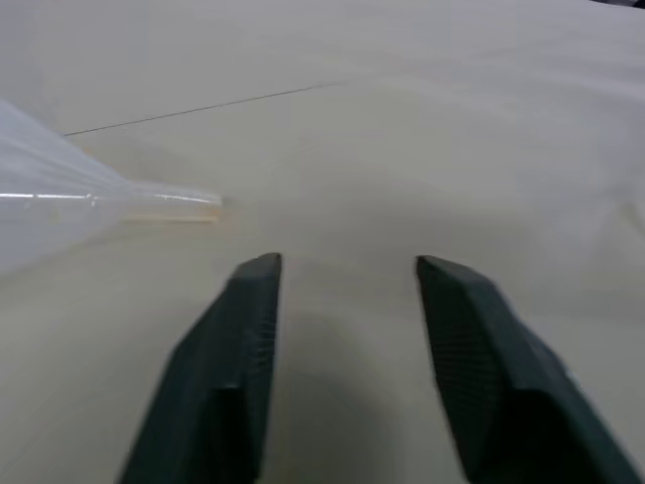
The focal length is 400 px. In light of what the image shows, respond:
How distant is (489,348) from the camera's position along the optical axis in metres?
0.06

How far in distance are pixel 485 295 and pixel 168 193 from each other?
10.9 cm

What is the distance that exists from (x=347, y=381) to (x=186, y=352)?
0.116 ft

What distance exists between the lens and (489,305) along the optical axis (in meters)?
0.07

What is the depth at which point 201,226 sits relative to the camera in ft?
0.44

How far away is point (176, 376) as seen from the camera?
6.4 cm

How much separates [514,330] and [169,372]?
0.06 metres

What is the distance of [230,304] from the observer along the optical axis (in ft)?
0.23

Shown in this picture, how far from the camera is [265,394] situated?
0.234 ft

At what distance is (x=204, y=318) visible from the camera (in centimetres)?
7.0

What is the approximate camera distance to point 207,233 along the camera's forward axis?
0.13 metres

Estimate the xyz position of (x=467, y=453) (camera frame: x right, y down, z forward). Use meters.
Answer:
(0.026, 0.038, 0.070)

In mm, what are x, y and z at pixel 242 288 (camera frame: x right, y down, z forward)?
(-15, 9, 74)

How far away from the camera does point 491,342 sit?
0.06 m

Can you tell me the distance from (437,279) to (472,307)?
0.054ft

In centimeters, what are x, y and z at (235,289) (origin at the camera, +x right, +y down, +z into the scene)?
(-1.6, 0.9, 7.4)
